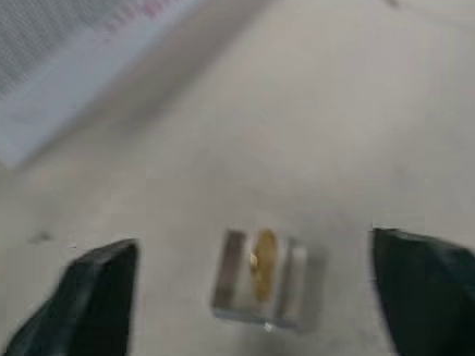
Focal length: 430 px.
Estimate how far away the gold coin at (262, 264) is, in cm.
14.9
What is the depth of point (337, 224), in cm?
16.8
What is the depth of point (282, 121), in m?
0.195
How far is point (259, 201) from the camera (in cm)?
17.6
